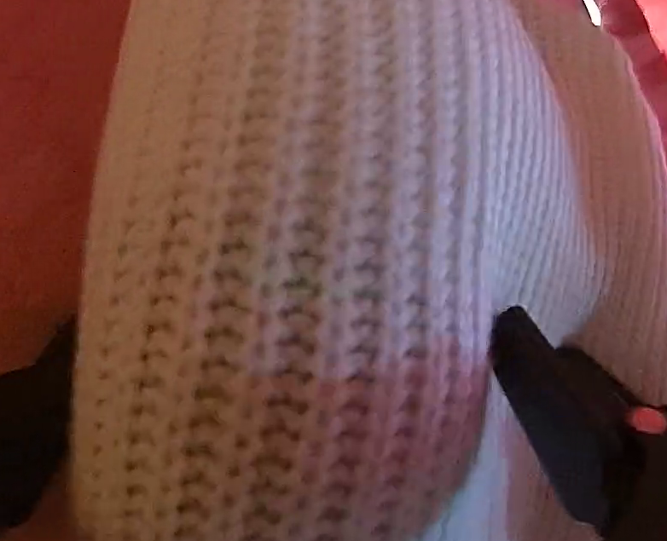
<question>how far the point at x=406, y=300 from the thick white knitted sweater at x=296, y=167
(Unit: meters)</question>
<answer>Roughly 0.028 m.</answer>
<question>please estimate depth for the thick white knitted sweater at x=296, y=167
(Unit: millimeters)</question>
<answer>Roughly 79 mm.</answer>
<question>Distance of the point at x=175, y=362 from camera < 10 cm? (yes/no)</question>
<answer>Yes.</answer>
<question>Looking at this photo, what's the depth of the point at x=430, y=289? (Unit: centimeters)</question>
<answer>Roughly 8.8 cm.</answer>
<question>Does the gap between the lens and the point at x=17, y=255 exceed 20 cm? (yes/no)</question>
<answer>No.</answer>
